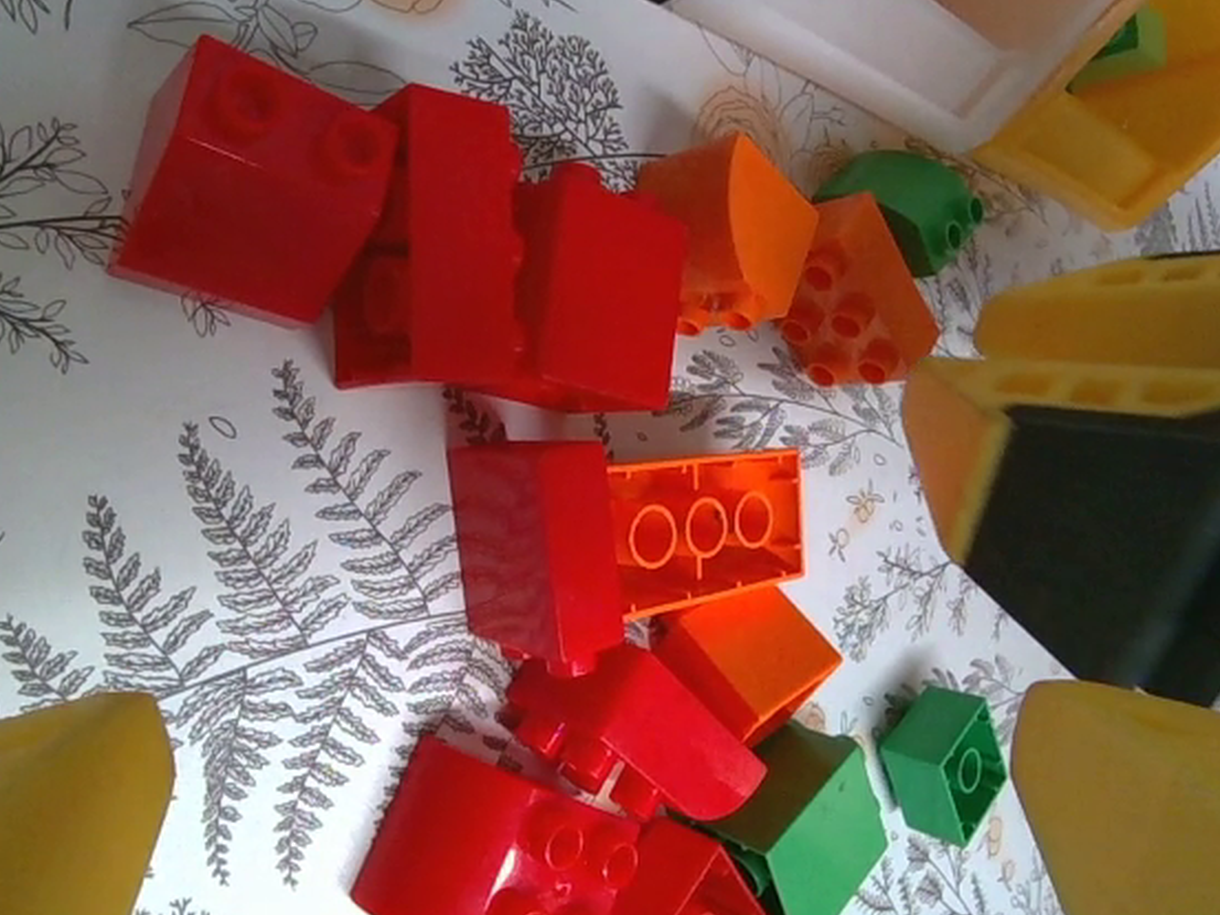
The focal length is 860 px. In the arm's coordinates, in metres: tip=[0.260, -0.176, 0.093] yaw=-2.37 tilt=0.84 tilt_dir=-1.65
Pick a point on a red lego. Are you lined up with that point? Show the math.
Red lego: pixel (261, 179)
Where the gripper would land if lowered vertically: (306, 627)
Offset right in the picture ≈ -0.019 m
Offset up in the picture ≈ 0.070 m
Picture right, in the arm's axes = (cos(yaw), sin(yaw)) = (cos(-2.37), sin(-2.37)) = (-0.717, -0.697)
Picture up, in the arm's axes = (-sin(yaw), cos(yaw)) = (0.697, -0.717)
Move = offset right * picture right + offset up * picture up = -0.019 * (-0.717, -0.697) + 0.070 * (0.697, -0.717) = (0.062, -0.037) m
Target = tip + move = (0.260, -0.176) + (0.062, -0.037) = (0.322, -0.213) m
Length of the move = sqrt(0.062^2 + (-0.037)^2) = 0.072 m
Lined up (within 0.02 m)? 0.072 >= 0.02, so no
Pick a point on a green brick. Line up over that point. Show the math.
Green brick: pixel (943, 757)
Where the gripper would land if lowered vertically: (306, 627)
Offset right in the picture ≈ 0.180 m
Offset up in the picture ≈ -0.058 m
Picture right, in the arm's axes = (cos(yaw), sin(yaw)) = (cos(-2.37), sin(-2.37)) = (-0.717, -0.697)
Picture up, in the arm's axes = (-sin(yaw), cos(yaw)) = (0.697, -0.717)
Move = offset right * picture right + offset up * picture up = 0.180 * (-0.717, -0.697) + (-0.058) * (0.697, -0.717) = (-0.169, -0.084) m
Target = tip + move = (0.260, -0.176) + (-0.169, -0.084) = (0.091, -0.260) m
Length of the move = sqrt((-0.169)^2 + (-0.084)^2) = 0.189 m
Lined up before the move (within 0.02 m)? 0.189 >= 0.02, so no
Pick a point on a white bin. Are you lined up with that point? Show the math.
White bin: pixel (947, 58)
Where the gripper would land if lowered vertically: (306, 627)
Offset right in the picture ≈ 0.153 m
Offset up in the picture ≈ 0.133 m
Picture right, in the arm's axes = (cos(yaw), sin(yaw)) = (cos(-2.37), sin(-2.37)) = (-0.717, -0.697)
Picture up, in the arm's axes = (-sin(yaw), cos(yaw)) = (0.697, -0.717)
Move = offset right * picture right + offset up * picture up = 0.153 * (-0.717, -0.697) + 0.133 * (0.697, -0.717) = (-0.017, -0.202) m
Target = tip + move = (0.260, -0.176) + (-0.017, -0.202) = (0.243, -0.378) m
Length of the move = sqrt((-0.017)^2 + (-0.202)^2) = 0.203 m
Lined up (within 0.02 m)? 0.203 >= 0.02, so no
